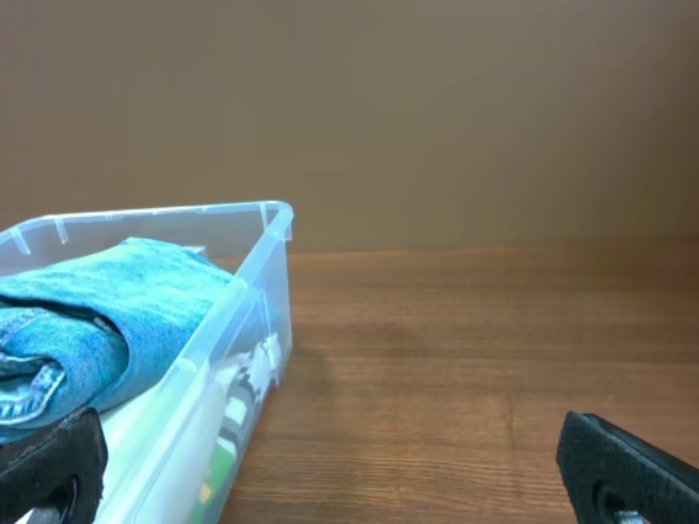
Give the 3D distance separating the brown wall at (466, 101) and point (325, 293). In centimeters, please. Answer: My estimate is 26.6 cm.
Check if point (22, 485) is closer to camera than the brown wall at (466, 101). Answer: Yep
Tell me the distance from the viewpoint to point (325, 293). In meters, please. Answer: It's about 0.531 m away.
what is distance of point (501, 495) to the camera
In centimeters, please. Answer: 28.6 cm from the camera.
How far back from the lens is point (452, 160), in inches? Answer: I'd say 22.0 in.
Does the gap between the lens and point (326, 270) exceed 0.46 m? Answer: Yep
